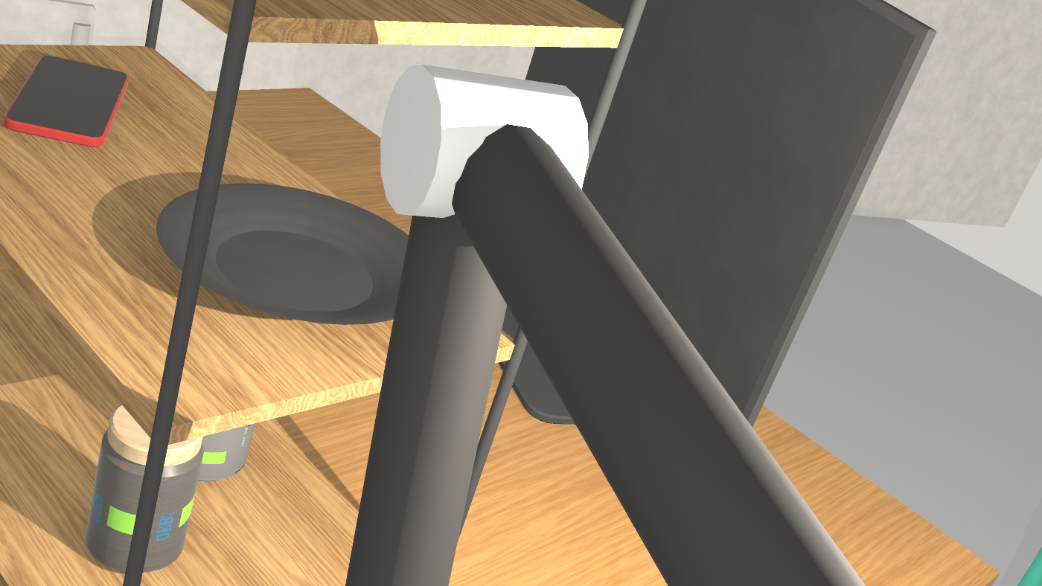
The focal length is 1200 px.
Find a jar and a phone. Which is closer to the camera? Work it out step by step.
Jar: pixel (125, 491), depth: about 81.3 cm
Phone: pixel (68, 102), depth: about 93.2 cm
Comparison: 81.3 < 93.2
Closer: jar
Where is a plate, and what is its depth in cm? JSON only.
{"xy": [293, 253], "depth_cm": 83.6}
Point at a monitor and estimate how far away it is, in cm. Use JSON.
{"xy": [734, 163], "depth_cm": 106.1}
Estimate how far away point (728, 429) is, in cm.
38.3
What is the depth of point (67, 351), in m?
1.056
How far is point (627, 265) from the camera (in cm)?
44.5
